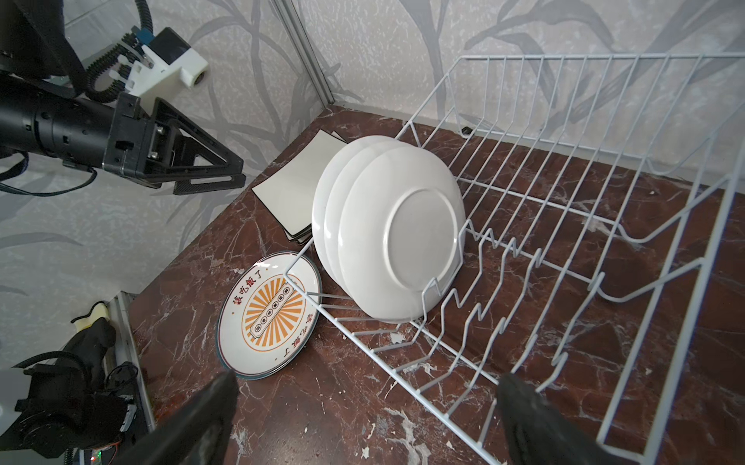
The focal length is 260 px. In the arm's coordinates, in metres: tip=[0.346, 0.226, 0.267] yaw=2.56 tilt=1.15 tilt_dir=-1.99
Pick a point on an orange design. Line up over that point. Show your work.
Orange design: pixel (269, 317)
Going straight down, the gripper lands at: (441, 425)
Offset right in the picture ≈ -0.254 m
Offset up in the picture ≈ 0.146 m
Picture right, in the arm's axes = (cos(yaw), sin(yaw)) = (cos(2.56), sin(2.56)) = (-0.836, 0.549)
Picture up, in the arm's axes = (-sin(yaw), cos(yaw)) = (-0.549, -0.836)
Move = offset right × picture right + offset up × picture up = -0.254 × (-0.836, 0.549) + 0.146 × (-0.549, -0.836) = (0.132, -0.262) m
New position = tip + move = (0.346, 0.226) + (0.132, -0.262) = (0.478, -0.036) m
Length of the move = √(0.132² + (-0.262)²) = 0.293 m
Lined up before the move (within 0.02 m)? 0.293 ≥ 0.02, so no
